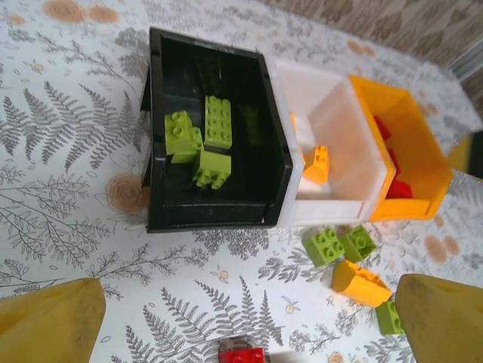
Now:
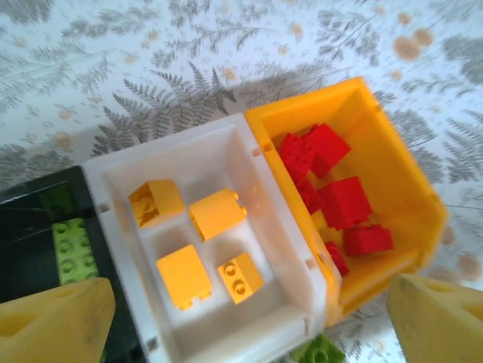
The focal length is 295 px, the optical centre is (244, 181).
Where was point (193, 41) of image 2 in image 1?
[298, 47]
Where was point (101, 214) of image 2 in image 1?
[272, 80]
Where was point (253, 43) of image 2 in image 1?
[332, 64]
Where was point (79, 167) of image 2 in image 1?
[262, 55]
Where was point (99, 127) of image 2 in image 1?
hidden
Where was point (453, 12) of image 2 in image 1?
[450, 104]
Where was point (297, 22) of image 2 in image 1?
[359, 66]
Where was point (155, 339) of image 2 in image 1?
[296, 148]
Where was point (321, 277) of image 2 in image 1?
[385, 168]
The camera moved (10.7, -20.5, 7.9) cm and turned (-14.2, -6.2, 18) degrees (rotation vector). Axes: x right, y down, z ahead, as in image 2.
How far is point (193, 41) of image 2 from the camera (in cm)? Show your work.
Match in image 1: (298, 47)
Lens distortion: small
With the camera's turn undone = (298, 47) rotated by (14.2, 6.2, -18) degrees = (278, -76)
Parallax in y = -76 − 41 = -117 px
Pixels from centre = -76 − 181 = -257 px
Depth = (focal length × move down − pixels from centre × move ahead) ÷ parallax = (295 × (-20.5) − (-257) × 7.9) ÷ (-117) = (-6047.5 − (-2030.3)) ÷ (-117) = -4017.2 ÷ (-117) = 34.3 cm
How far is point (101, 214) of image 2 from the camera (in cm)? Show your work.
Match in image 1: (272, 80)
Lens distortion: small
With the camera's turn undone = (272, 80) rotated by (14.2, 6.2, -18) degrees = (260, -22)
Parallax in y = -22 − 214 = -236 px
Pixels from centre = -22 − 181 = -203 px
Depth = (focal length × move down − pixels from centre × move ahead) ÷ parallax = (295 × (-20.5) − (-203) × 7.9) ÷ (-236) = (-6047.5 − (-1603.7)) ÷ (-236) = -4443.8 ÷ (-236) = 18.8 cm
